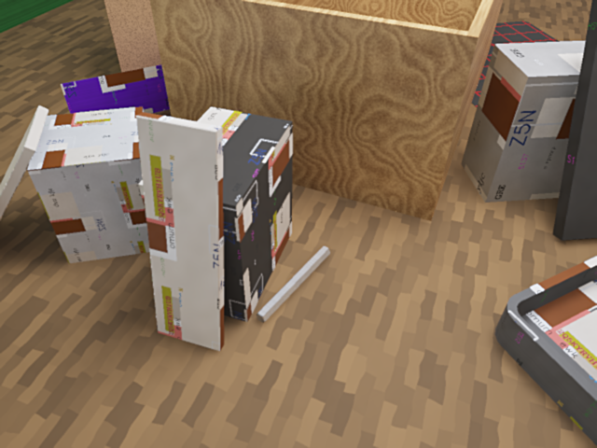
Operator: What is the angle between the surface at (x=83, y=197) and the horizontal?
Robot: about 90 deg
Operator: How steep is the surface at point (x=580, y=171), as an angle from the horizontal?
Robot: about 69 deg
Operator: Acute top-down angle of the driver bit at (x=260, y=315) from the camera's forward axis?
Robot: about 35 deg
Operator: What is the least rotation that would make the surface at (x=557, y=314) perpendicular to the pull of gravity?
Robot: about 0 deg
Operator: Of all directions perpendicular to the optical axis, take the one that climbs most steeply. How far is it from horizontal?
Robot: about 48 deg
